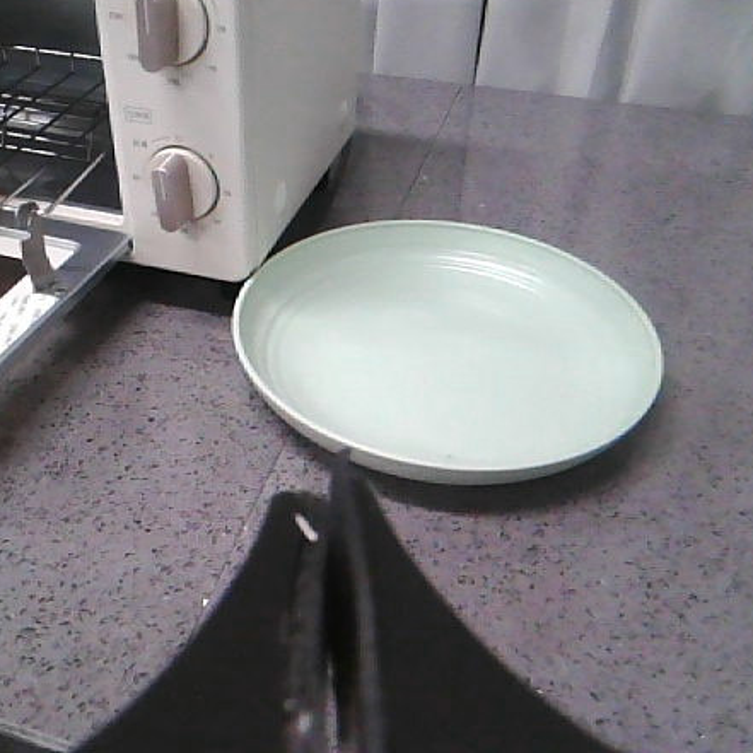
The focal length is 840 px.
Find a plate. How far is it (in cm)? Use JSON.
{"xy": [444, 350], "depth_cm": 41.5}
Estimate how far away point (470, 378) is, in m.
0.397
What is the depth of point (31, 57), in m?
0.630
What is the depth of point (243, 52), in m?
0.353
